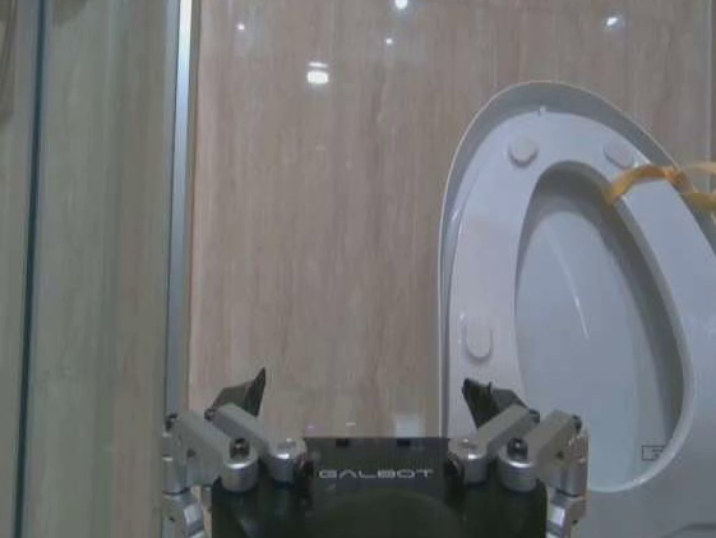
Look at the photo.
distance the surface at x=112, y=214 to the surface at x=74, y=159 ... 9.9 cm
the surface at x=112, y=214 depth from viewpoint ... 69.2 cm
the surface at x=424, y=40 camera distance ... 85.1 cm
the surface at x=74, y=159 depth ... 69.5 cm
the surface at x=453, y=100 distance from viewpoint ... 84.4 cm
the surface at x=424, y=40 / the surface at x=654, y=431 distance ... 64.4 cm
